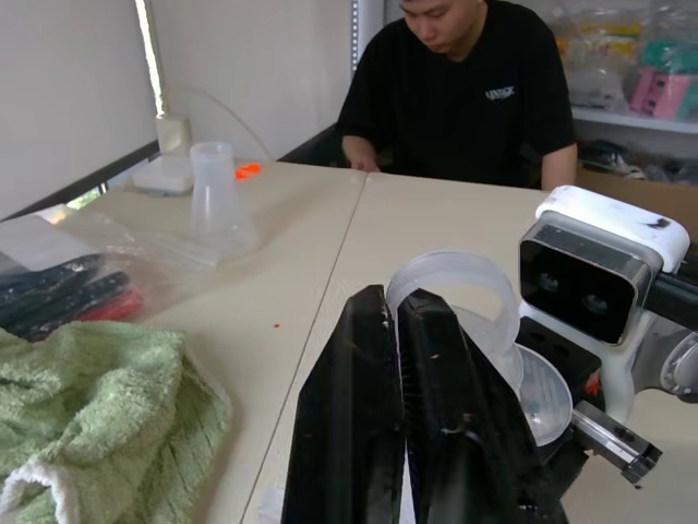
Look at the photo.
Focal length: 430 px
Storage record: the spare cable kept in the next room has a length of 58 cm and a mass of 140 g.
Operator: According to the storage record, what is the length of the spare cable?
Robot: The spare cable has a recorded length of 58 cm.
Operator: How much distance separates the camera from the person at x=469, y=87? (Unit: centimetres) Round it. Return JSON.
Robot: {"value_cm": 97}
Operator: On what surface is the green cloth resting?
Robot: A pale tabletop
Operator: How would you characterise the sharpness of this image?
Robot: The image is somewhat soft and lacks fine detail.
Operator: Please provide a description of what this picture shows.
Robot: Black gripper jaws hold a clear, ring-shaped object above a pale table, with a green cloth and a translucent flask-shaped container to the left, a camera-like device to the right, and a seated individual in dark clothing in the background.
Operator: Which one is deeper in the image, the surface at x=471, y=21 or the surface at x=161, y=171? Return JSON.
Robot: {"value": "surface at x=471, y=21"}
